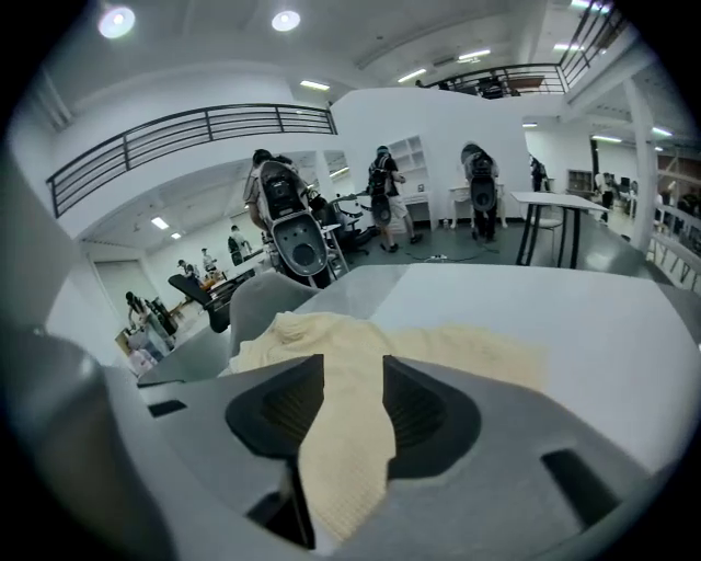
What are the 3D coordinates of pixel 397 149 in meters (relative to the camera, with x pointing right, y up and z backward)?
(0.922, 2.599, -2.927)

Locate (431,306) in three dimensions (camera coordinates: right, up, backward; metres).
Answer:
(0.158, -0.066, -0.313)

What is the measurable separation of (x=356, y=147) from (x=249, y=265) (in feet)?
12.64

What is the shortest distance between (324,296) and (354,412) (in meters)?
0.33

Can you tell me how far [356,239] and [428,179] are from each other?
192.9 centimetres

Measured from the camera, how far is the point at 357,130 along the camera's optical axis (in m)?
3.23

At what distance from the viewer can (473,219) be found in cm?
261.6

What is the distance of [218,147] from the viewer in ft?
6.55

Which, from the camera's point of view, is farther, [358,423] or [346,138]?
[346,138]

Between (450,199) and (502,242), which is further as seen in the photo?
(450,199)

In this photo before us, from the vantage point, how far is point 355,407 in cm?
17.6

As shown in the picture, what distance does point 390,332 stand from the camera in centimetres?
27.2

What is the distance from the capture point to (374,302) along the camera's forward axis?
379 mm

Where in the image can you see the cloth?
(340,437)

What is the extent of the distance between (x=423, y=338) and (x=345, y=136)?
4867mm

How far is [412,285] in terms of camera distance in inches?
15.49

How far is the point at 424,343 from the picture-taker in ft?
0.78

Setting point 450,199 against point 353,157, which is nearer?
point 450,199
